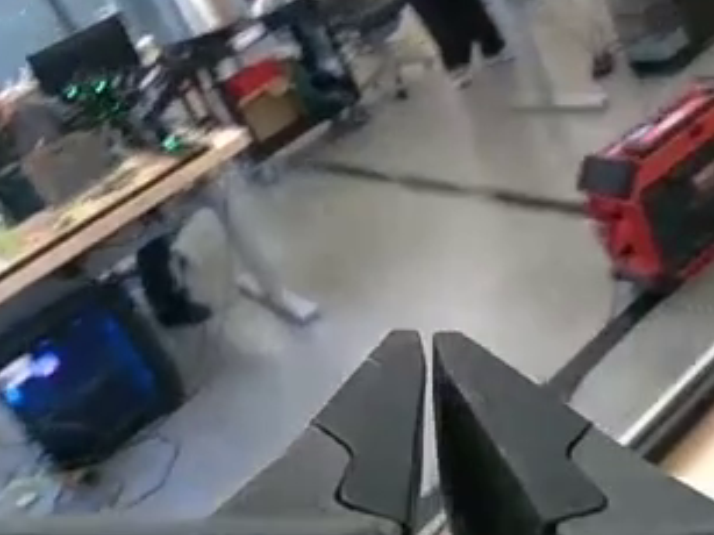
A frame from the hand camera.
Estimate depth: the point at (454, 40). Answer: 418 centimetres
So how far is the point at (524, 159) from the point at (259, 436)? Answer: 173 centimetres
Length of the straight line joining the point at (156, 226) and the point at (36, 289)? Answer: 47 centimetres
